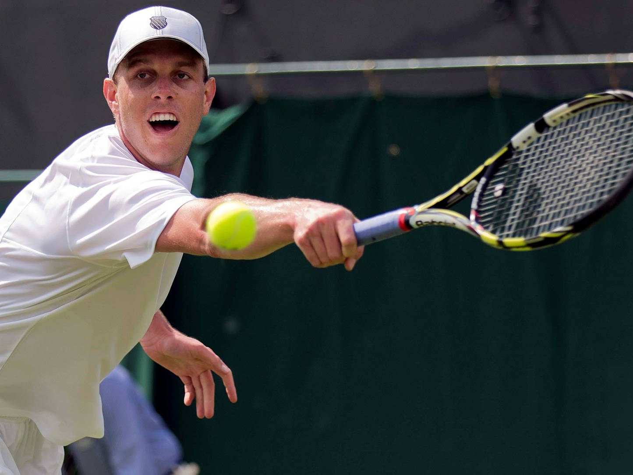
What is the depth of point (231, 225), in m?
4.27
